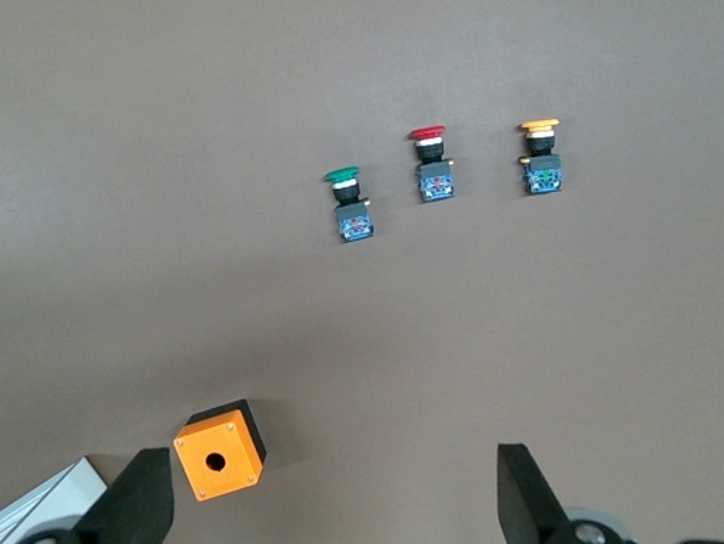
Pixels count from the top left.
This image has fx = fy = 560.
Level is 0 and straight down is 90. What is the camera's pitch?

79 deg

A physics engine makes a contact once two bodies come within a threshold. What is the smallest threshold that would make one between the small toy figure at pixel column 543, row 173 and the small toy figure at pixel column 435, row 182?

3.1 in

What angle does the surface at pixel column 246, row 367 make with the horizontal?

0 deg

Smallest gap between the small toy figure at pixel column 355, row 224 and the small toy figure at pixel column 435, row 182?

2.2 in

